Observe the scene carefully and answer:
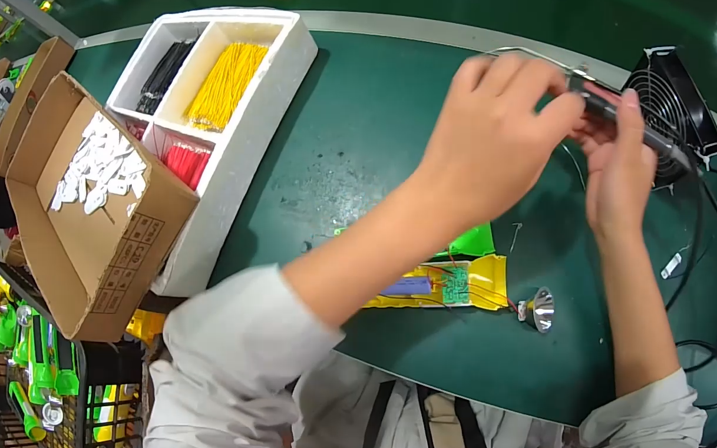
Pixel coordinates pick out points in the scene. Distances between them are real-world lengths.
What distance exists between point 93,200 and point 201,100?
21.1 centimetres

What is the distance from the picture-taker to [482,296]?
1.069 feet

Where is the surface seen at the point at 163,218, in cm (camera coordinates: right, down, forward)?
(-19.7, -0.5, 32.8)

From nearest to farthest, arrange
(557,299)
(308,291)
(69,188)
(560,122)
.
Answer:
1. (560,122)
2. (308,291)
3. (557,299)
4. (69,188)

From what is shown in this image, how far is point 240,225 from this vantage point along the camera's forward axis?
1.423ft

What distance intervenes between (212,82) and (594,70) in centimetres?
48.8

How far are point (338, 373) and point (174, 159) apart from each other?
38.1cm

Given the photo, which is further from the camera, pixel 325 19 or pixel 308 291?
pixel 325 19

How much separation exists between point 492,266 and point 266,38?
0.411 meters

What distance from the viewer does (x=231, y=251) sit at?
16.85 inches

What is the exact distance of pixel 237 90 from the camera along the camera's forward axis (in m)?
0.432

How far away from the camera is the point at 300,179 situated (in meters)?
0.428

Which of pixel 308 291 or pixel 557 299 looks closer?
pixel 308 291

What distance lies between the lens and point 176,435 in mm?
191

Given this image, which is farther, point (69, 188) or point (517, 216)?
point (69, 188)

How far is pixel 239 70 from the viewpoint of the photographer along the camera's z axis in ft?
1.445

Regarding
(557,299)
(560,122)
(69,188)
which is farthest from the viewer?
(69,188)

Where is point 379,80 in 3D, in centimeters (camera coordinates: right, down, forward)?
(2.7, -17.8, 42.3)

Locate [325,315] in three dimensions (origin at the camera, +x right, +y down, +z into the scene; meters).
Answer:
(-0.022, 0.062, 0.237)

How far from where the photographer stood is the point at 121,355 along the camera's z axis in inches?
15.22

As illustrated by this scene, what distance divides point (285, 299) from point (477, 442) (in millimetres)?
313

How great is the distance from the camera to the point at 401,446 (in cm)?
37.4

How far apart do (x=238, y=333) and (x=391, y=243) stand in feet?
0.389
